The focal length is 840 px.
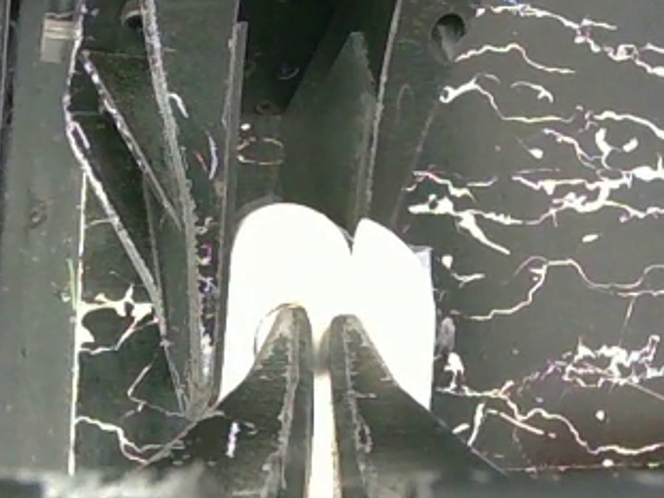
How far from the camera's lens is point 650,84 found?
53.1cm

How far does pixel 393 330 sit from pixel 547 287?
350 mm

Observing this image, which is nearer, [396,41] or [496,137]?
[396,41]

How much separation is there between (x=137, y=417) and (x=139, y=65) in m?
0.26

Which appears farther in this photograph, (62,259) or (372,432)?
(62,259)

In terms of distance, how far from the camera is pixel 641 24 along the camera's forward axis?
1.759ft

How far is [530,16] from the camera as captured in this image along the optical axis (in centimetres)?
51.1

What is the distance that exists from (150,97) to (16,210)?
0.25 m

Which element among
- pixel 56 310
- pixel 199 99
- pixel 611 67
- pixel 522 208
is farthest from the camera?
pixel 611 67

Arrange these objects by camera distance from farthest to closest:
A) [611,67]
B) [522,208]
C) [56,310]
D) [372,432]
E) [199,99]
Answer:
[611,67]
[522,208]
[56,310]
[199,99]
[372,432]

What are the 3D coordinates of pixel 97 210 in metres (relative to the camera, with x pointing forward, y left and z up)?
(0.412, 0.116, 0.019)

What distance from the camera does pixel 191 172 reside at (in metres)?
0.15

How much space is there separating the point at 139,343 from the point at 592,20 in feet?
1.12

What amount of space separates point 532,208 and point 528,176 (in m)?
0.02

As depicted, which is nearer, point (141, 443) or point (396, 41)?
point (396, 41)

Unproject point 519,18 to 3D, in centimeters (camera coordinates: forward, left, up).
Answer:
(50.8, -11.5, 14.2)

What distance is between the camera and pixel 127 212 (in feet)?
0.61

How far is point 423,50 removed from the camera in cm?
16.3

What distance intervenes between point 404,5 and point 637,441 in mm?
399

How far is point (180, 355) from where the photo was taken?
0.17 meters

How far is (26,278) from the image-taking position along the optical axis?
1.314 ft

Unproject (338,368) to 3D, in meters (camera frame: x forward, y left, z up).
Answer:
(0.112, -0.001, -0.016)

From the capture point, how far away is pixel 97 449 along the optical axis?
0.40 m
